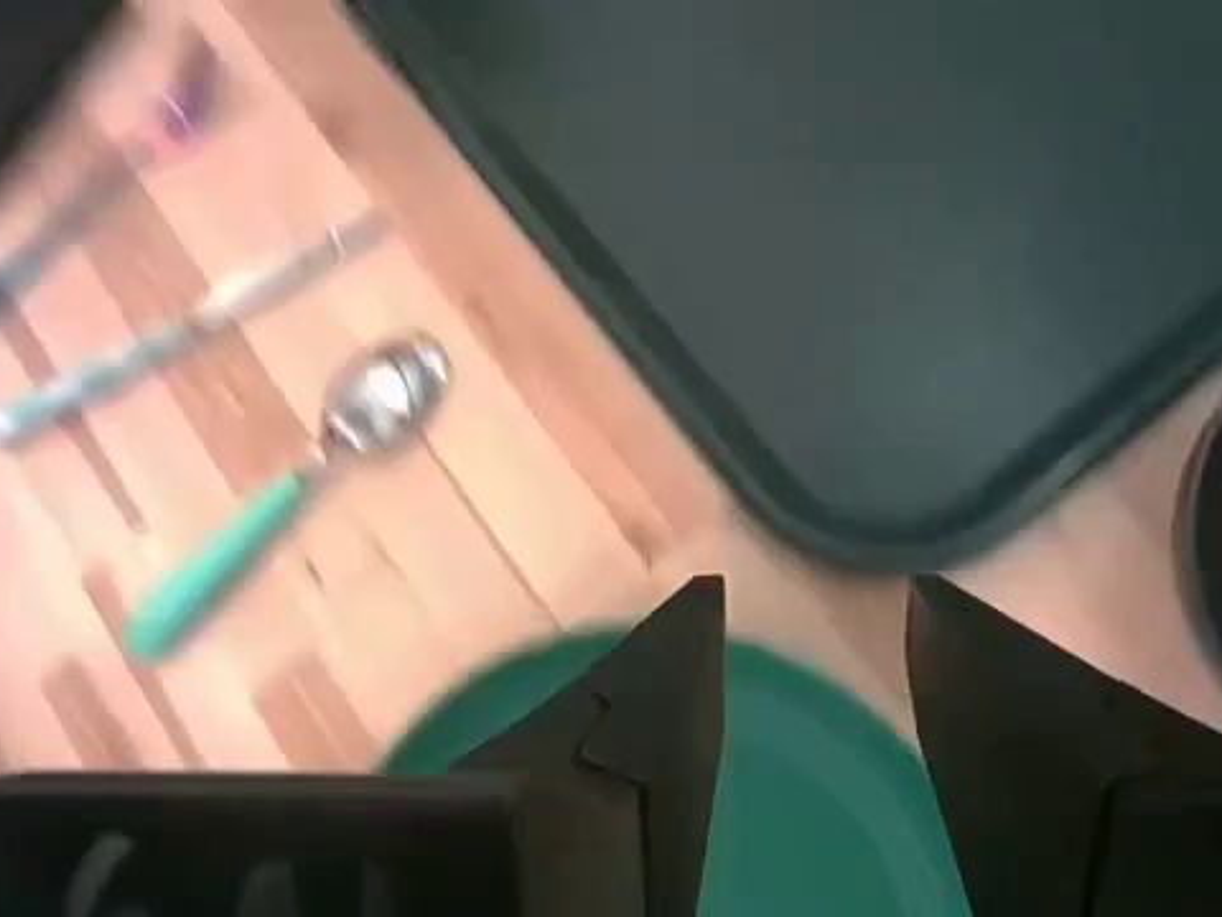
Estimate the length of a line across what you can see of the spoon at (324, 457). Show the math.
Physical span ~ 18.9 cm
Edges: (131, 651), (437, 345)
Apparent span = sqrt((437 - 131)**2 + (651 - 345)**2) = 433 px
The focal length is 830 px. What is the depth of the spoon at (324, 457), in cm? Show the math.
Depth = focal length * physical span / apparent span = 830 * 18.9 / 433 = 36.2 cm
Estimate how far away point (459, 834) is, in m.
0.036
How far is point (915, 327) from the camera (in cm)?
31.8
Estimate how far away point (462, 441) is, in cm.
35.0
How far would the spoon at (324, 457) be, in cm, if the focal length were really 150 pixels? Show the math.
Depth = focal length * physical span / apparent span = 150 * 18.9 / 433 = 6.5 cm
